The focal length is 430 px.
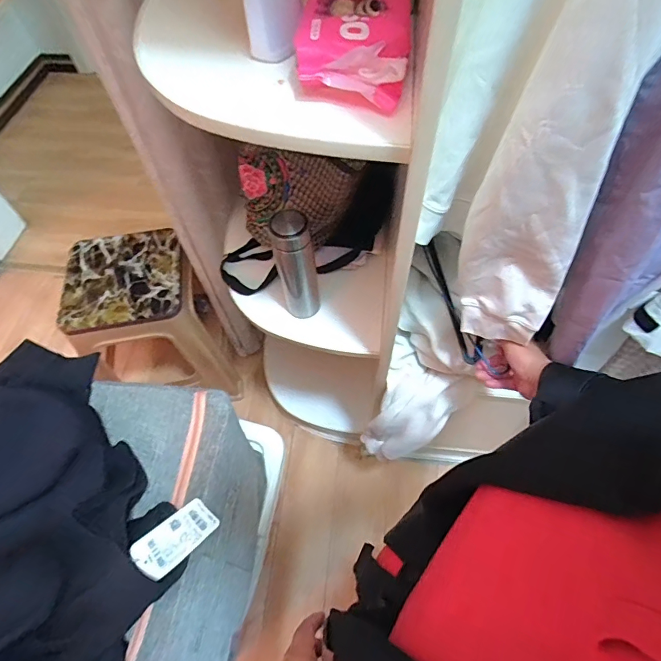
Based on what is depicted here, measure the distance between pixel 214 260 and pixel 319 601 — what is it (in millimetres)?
944

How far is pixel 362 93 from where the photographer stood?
1.324 ft

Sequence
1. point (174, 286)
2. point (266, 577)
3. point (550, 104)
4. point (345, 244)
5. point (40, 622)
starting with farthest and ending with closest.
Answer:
point (266, 577) → point (174, 286) → point (345, 244) → point (40, 622) → point (550, 104)

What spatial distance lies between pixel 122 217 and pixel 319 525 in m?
1.348

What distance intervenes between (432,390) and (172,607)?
522 millimetres

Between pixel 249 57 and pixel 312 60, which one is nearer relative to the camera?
pixel 312 60

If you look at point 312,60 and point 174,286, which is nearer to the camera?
point 312,60

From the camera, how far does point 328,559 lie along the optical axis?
125.4 cm

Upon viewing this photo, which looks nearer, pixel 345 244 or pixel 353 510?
pixel 345 244

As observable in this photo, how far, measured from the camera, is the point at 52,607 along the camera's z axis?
444 millimetres

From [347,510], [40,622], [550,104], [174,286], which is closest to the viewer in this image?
[550,104]

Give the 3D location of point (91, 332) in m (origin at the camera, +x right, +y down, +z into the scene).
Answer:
(-0.538, 0.003, 1.007)

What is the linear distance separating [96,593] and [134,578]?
35mm

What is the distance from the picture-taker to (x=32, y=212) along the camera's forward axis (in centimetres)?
172.4

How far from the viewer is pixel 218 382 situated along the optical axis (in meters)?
1.322

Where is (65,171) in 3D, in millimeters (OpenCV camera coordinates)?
(-1084, -655, 1790)

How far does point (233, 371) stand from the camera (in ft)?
4.492

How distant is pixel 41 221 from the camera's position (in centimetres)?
171.6

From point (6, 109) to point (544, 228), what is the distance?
2.601m

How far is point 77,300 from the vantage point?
1.030 meters

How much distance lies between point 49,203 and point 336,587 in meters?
1.737

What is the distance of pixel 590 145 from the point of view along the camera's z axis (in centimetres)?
36.0

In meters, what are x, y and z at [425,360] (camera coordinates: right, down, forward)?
(0.181, 0.056, 0.812)
